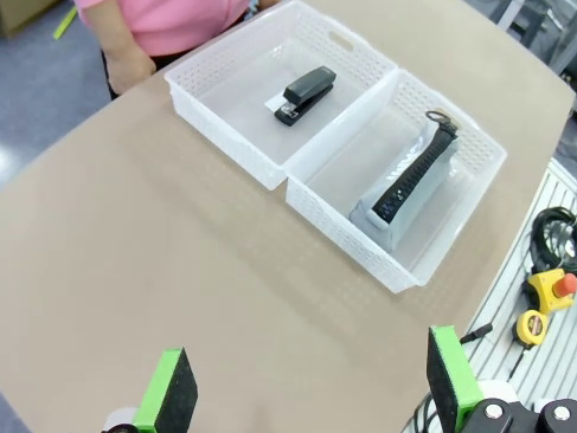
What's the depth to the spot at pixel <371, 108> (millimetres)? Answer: about 639 millimetres
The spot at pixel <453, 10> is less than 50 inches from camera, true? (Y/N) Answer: Y
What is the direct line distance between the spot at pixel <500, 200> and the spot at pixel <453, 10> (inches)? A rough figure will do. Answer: about 21 inches
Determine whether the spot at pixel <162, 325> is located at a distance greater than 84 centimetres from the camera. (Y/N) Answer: N
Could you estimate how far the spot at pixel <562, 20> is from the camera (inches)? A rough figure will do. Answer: about 112 inches
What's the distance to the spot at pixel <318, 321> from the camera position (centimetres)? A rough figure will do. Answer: about 51 centimetres
